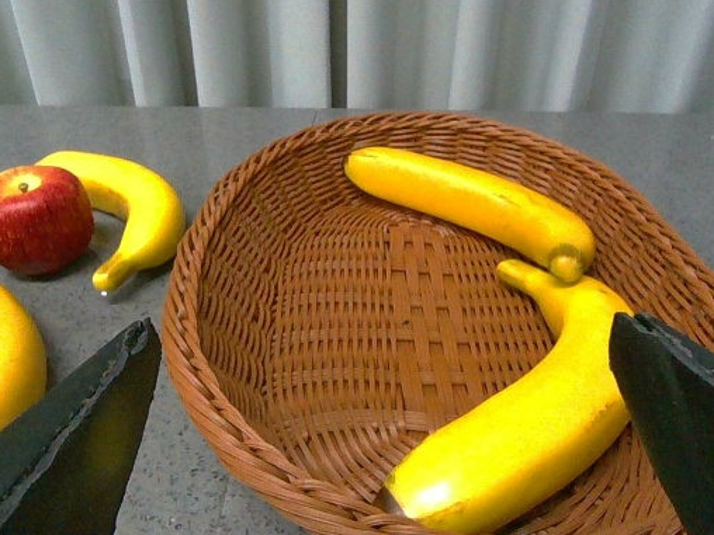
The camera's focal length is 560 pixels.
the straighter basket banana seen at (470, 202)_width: 3.9 centimetres.
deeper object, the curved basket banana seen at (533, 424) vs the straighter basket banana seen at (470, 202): The straighter basket banana.
